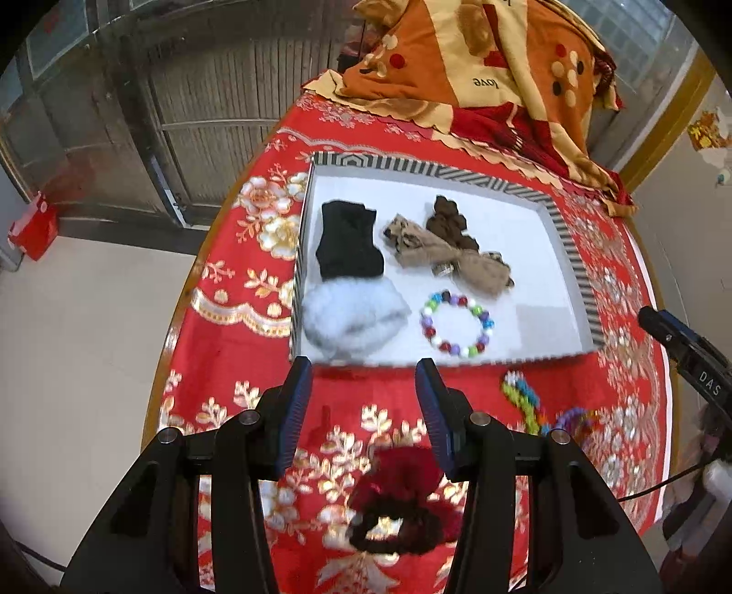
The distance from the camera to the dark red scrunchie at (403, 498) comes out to 6.5 inches.
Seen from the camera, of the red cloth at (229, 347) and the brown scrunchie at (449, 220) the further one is the brown scrunchie.
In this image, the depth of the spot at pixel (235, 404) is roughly 7.7 inches.
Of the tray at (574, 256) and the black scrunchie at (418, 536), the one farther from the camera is the tray.
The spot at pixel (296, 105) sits 14.2 inches from the camera.
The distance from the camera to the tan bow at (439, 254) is 9.7 inches.
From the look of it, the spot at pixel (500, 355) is 9.5 inches from the camera.
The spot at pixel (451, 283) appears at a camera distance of 10.5 inches.
